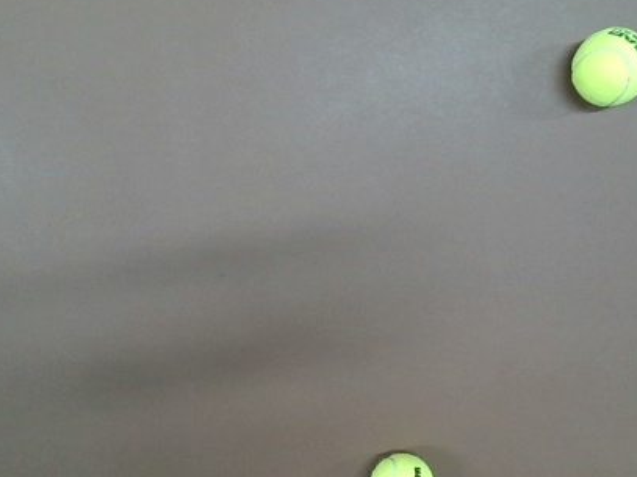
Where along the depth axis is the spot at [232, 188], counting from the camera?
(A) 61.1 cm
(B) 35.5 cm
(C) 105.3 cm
A
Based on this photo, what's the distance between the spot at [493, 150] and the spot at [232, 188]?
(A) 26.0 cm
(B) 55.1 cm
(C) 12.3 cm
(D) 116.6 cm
A
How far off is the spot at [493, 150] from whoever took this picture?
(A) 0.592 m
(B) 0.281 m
A
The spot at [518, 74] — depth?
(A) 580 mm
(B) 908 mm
A
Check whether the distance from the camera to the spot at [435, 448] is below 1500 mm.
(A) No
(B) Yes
B
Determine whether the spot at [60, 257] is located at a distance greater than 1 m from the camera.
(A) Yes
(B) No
B
